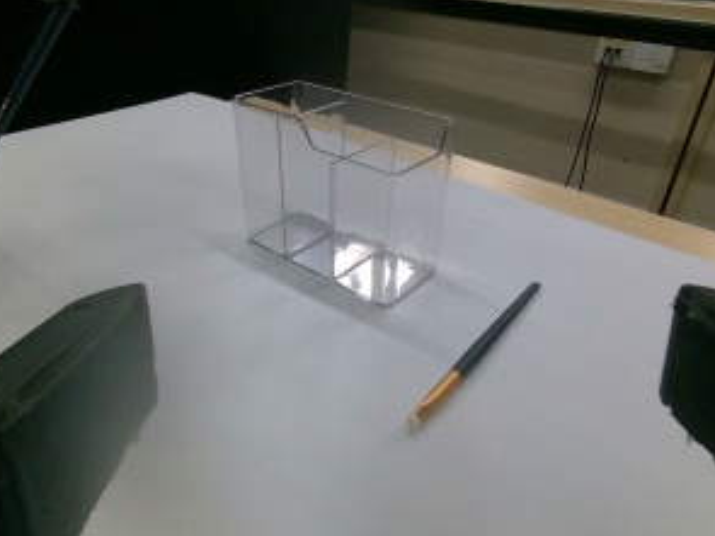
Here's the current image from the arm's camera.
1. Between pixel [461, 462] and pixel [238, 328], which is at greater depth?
pixel [238, 328]
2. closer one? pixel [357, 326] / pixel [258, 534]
pixel [258, 534]
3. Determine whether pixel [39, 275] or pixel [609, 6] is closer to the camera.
pixel [39, 275]
